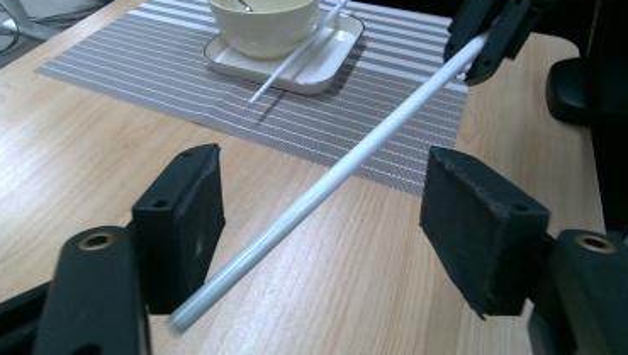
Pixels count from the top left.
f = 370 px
the white plate at (x=323, y=58) camera range = 410 mm
the spot at pixel (x=233, y=24) camera range = 356 mm
the spot at pixel (x=448, y=231) camera range = 97 mm
the spot at pixel (x=406, y=90) camera range = 378 mm
the spot at pixel (x=506, y=231) camera range = 75 mm
the spot at pixel (x=184, y=340) camera range = 215 mm
viewer distance to the spot at pixel (x=28, y=78) = 383 mm
